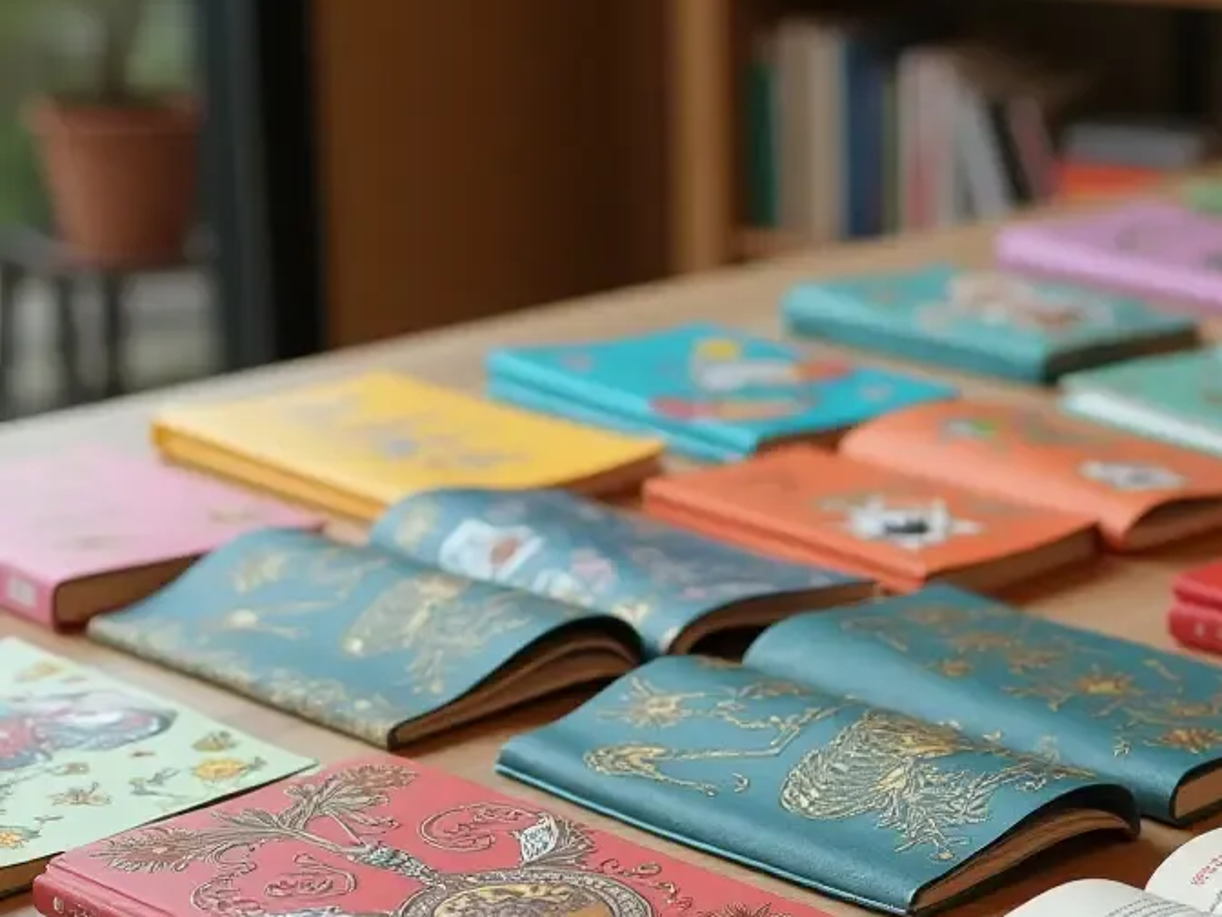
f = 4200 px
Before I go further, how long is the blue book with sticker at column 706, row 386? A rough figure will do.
About 0.2 meters.
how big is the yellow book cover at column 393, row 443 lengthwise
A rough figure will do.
About 0.2 meters.
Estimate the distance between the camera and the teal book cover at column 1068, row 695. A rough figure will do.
About 1.4 meters.
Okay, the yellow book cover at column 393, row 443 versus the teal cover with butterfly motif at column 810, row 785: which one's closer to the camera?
The teal cover with butterfly motif.
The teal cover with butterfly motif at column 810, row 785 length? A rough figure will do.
About 0.2 meters.
